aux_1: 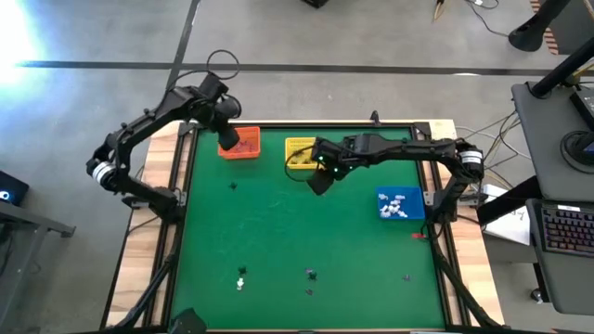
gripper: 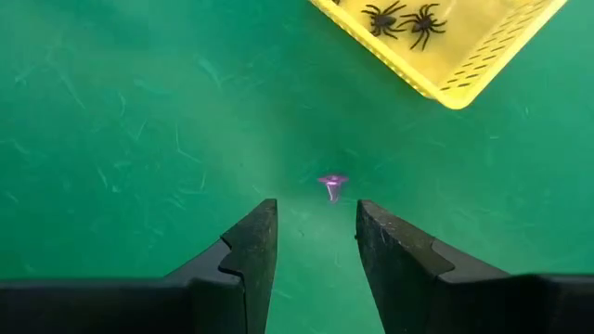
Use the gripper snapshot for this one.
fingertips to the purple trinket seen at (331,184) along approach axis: 4.8 in
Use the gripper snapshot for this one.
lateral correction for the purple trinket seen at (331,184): right
